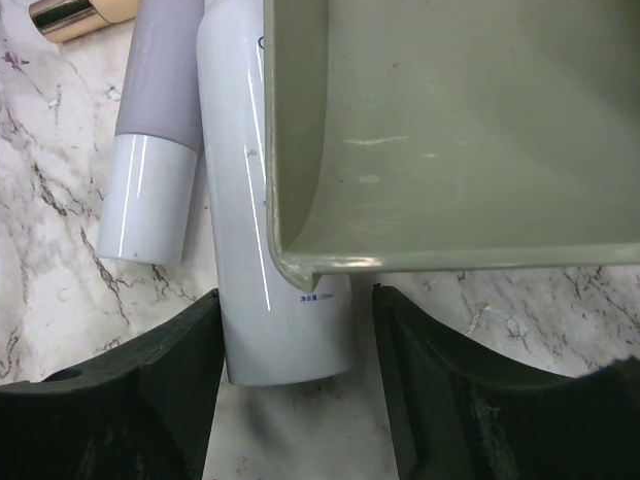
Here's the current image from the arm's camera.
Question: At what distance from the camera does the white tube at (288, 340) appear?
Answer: approx. 5 inches

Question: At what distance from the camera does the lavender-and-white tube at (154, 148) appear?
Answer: approx. 6 inches

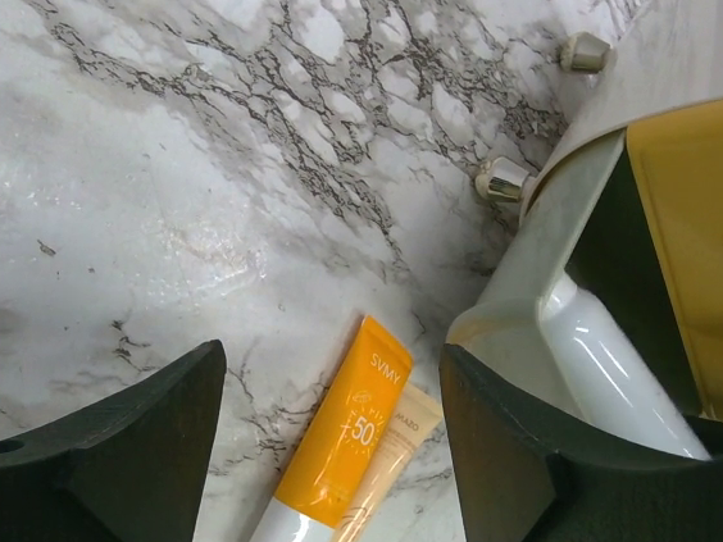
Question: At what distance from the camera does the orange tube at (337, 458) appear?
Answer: approx. 9 inches

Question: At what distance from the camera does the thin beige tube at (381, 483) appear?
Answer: approx. 9 inches

